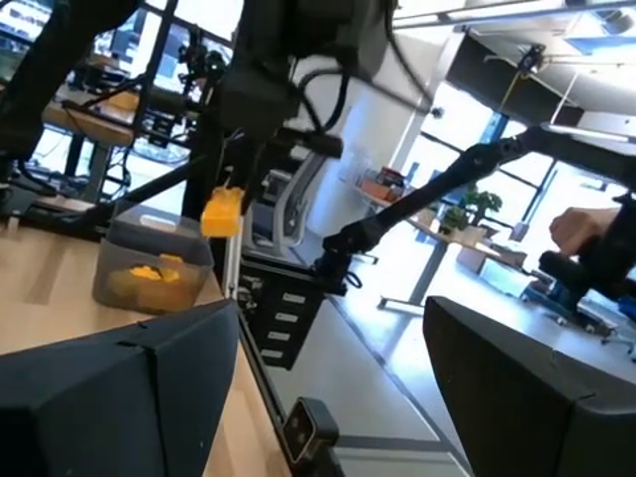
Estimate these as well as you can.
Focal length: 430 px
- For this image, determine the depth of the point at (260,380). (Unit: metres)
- 0.496 metres.
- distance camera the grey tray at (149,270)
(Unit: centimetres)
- 51.4 centimetres or so.
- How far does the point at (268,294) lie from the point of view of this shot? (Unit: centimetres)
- It's 81.7 centimetres away.
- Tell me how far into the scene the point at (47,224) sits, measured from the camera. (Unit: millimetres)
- The point at (47,224) sits about 628 millimetres away.
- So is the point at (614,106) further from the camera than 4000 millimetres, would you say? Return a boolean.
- true
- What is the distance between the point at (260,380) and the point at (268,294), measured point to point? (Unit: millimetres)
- About 327 millimetres, straight-line.
